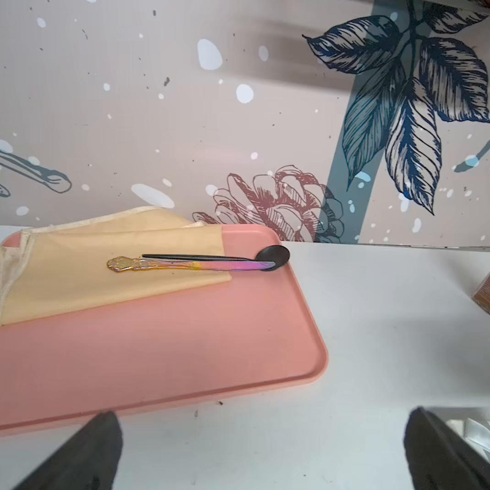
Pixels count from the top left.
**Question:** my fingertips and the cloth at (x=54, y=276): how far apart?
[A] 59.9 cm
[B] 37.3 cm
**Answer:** B

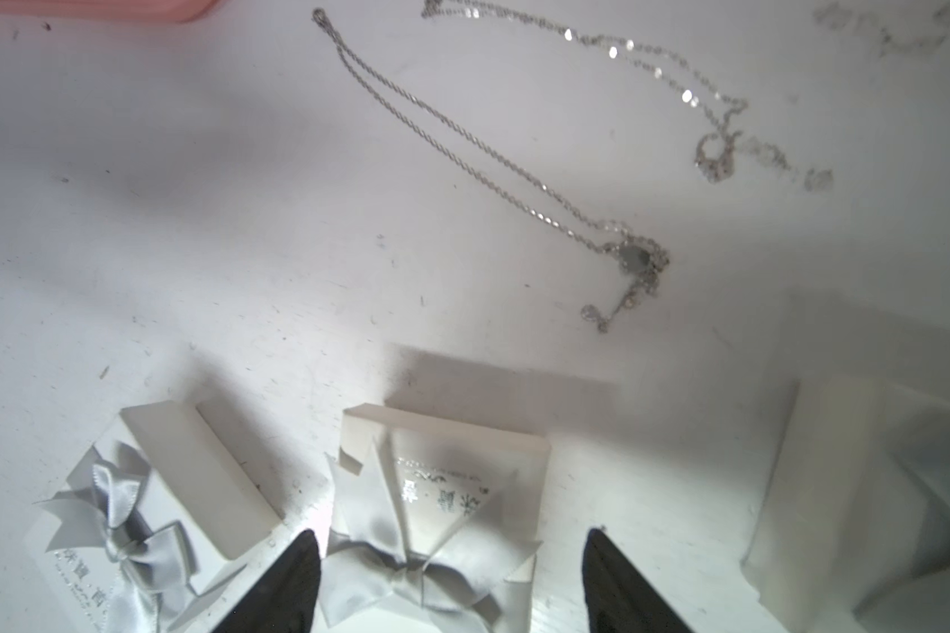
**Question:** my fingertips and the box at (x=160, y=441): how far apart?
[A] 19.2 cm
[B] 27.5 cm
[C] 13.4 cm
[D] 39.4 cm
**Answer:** C

